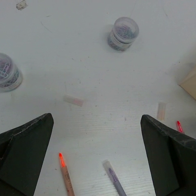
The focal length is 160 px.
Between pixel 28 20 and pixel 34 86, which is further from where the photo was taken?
pixel 28 20

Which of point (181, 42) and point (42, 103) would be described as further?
point (181, 42)

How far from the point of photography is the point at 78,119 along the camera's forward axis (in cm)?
33.6

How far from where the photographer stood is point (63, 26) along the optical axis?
1.298ft

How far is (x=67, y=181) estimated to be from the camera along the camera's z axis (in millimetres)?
294

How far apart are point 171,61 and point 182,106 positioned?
0.387 feet

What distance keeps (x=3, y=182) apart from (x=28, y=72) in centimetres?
30.8

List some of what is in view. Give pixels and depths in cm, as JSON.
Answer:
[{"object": "purple pen", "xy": [115, 180], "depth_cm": 30.8}, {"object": "orange pen", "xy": [67, 180], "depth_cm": 29.4}]

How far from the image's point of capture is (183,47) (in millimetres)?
420

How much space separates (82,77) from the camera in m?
0.363

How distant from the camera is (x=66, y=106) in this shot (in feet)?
1.120

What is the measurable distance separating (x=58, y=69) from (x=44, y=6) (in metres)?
0.176

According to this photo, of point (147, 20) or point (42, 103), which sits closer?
point (42, 103)

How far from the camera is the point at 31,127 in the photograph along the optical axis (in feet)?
0.355

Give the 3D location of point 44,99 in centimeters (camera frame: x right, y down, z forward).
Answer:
(-11.1, 0.3, 34.0)

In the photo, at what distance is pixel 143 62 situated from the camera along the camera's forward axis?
0.393 meters

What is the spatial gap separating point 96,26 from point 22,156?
37.9cm

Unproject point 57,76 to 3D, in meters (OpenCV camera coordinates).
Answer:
(-0.089, -0.046, 0.357)
